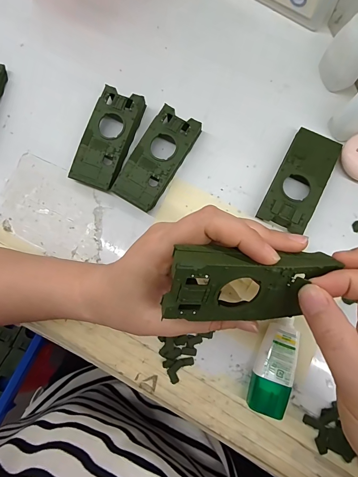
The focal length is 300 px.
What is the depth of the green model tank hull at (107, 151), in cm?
30.8
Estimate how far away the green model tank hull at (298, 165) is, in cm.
29.3
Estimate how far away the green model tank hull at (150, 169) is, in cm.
30.2
